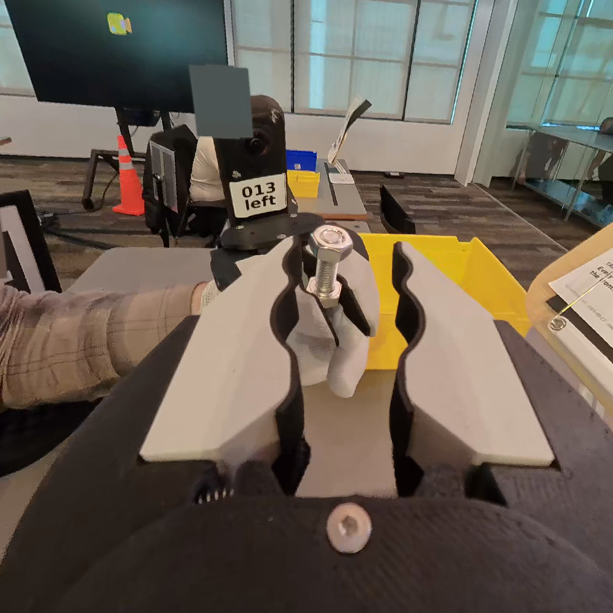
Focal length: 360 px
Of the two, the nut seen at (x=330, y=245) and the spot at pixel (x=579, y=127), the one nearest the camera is the nut seen at (x=330, y=245).
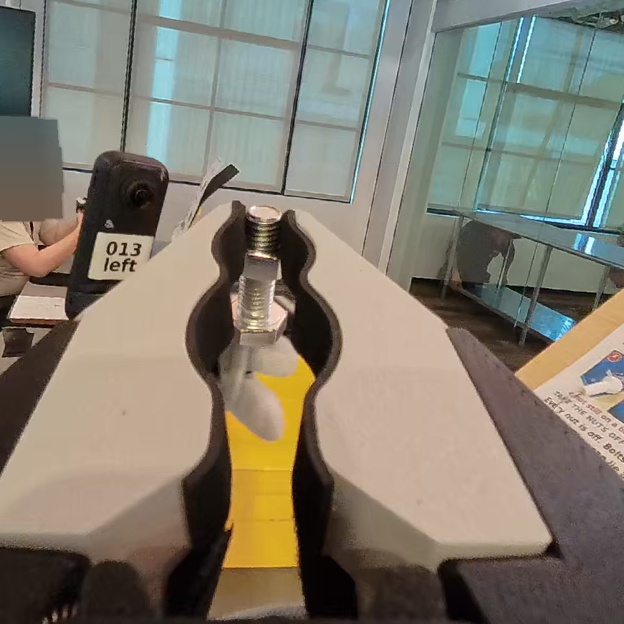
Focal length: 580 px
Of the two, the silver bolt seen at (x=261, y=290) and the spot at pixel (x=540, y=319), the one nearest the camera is the silver bolt seen at (x=261, y=290).
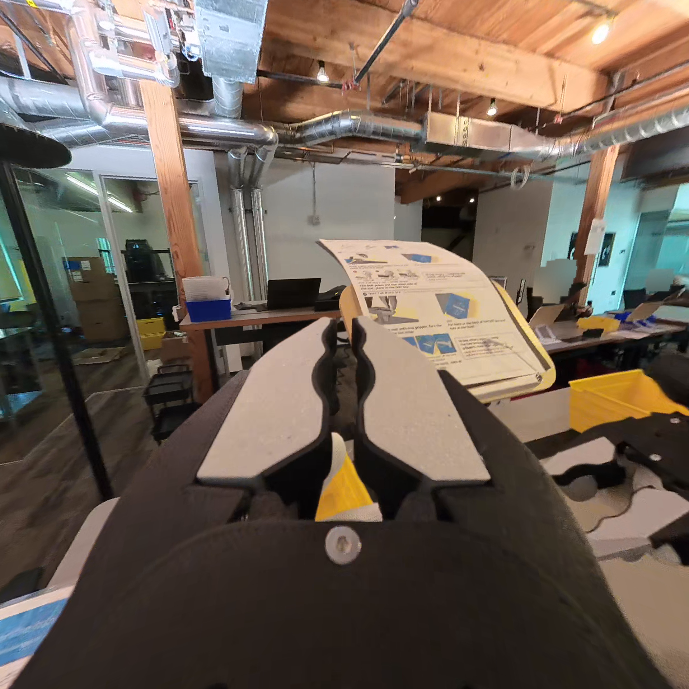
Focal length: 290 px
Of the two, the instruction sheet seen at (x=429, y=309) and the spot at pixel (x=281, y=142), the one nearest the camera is the instruction sheet seen at (x=429, y=309).
